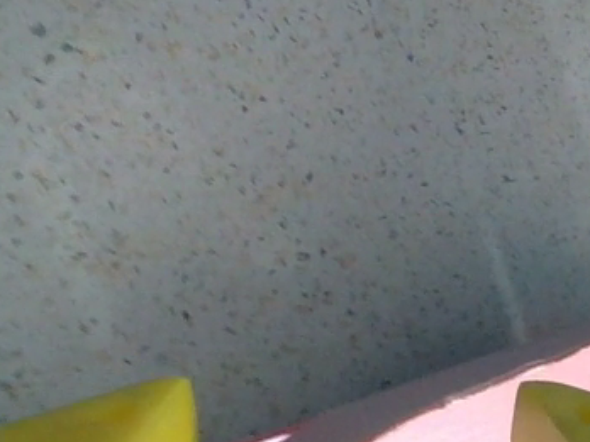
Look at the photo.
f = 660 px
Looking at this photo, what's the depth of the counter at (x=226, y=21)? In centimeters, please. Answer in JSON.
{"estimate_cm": 22.6}
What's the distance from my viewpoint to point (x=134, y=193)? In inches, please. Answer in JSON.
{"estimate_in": 7.7}
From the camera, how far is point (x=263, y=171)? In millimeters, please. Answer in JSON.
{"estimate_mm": 221}
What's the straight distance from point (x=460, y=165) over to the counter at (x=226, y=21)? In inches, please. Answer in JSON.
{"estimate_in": 4.4}
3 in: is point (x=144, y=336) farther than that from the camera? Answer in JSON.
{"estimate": true}
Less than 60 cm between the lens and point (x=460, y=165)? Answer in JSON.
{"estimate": true}
